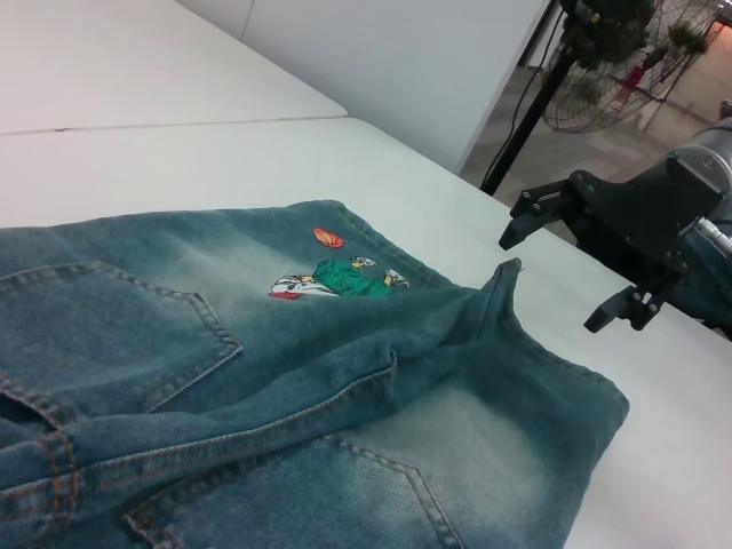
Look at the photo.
Does point <574, 522> or point <228, 432> sit farther from the camera?

Point <574, 522>.

Is point <192, 384> farther from the camera than point <596, 480>?

No.

Is point <230, 190> or is point <461, 456> the farther one from the camera?

Point <230, 190>.

does point <587, 375> sit further than 40 cm away from the lens

Yes.

Calculate the distance from point <574, 522> to point <596, 480>.

About 5.1 cm.

